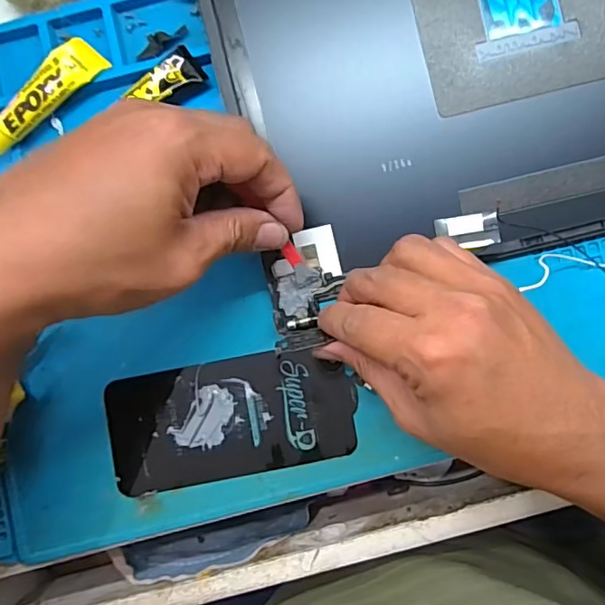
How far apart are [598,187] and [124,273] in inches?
9.94

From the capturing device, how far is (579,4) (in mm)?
266

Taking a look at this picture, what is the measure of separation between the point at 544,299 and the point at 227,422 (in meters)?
0.20

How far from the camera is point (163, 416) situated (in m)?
0.32

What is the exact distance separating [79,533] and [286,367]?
15.5 centimetres

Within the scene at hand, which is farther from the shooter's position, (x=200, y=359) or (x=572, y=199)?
(x=200, y=359)

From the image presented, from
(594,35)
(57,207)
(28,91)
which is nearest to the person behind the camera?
(57,207)

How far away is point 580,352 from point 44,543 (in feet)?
1.09

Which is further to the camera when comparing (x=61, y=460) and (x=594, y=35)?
(x=61, y=460)

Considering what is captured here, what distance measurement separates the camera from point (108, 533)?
0.33 meters

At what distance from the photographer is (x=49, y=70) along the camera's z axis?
31.8 centimetres

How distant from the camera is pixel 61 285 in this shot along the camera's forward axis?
0.683 ft

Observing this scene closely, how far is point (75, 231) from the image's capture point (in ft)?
0.66

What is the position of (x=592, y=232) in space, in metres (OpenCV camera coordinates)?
(0.170, -0.041, 0.273)

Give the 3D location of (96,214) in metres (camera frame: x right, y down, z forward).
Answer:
(-0.073, -0.033, 0.202)

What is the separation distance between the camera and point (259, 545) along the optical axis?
1.173ft

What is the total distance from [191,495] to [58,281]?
170 millimetres

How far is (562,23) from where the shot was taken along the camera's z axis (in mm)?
269

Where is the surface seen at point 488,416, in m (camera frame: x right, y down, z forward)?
(0.080, 0.047, 0.208)

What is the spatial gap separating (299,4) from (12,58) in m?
0.19

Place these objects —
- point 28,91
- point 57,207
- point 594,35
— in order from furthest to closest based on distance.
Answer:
point 28,91, point 594,35, point 57,207

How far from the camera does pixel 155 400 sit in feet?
1.07

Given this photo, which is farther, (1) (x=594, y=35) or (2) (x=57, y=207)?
(1) (x=594, y=35)
